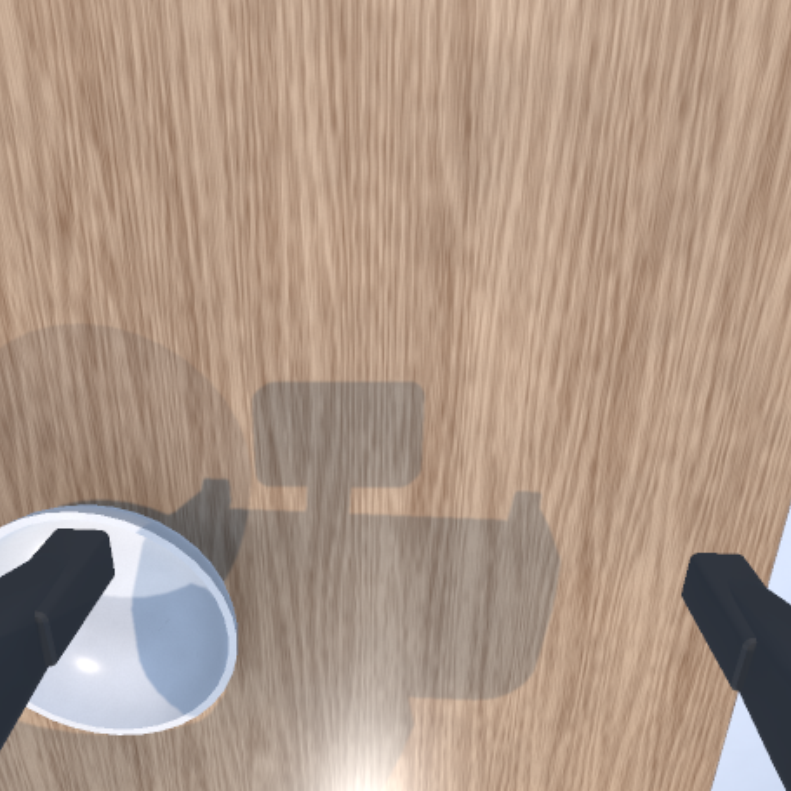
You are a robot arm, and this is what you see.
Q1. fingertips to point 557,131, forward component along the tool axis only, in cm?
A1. I'd say 11 centimetres.

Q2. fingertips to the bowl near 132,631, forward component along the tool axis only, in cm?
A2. I'd say 11 centimetres.

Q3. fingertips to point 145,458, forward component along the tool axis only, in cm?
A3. I'd say 12 centimetres.

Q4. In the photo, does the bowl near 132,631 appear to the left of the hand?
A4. Yes

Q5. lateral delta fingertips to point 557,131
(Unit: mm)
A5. 44 millimetres right, approximately.

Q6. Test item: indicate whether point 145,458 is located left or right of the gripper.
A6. Left.

